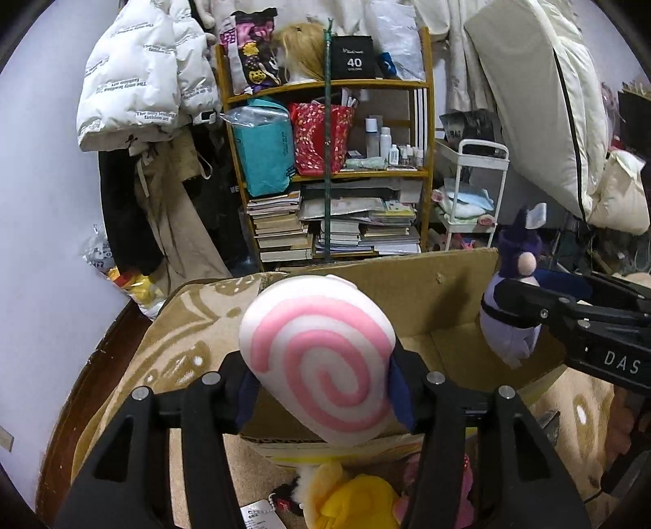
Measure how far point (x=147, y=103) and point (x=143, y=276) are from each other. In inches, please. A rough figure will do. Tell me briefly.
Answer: About 24 in.
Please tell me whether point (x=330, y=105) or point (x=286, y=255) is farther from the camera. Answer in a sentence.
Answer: I'd go with point (x=286, y=255).
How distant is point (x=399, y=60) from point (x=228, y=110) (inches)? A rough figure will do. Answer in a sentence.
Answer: My estimate is 23 in.
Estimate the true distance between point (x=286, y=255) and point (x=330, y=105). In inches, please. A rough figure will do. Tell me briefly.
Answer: Estimated: 23 in.
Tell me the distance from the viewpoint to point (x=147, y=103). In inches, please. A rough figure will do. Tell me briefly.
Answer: Approximately 15 in.
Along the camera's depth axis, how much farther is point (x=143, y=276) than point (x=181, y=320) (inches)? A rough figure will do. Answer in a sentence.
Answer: It's 17 in deeper.
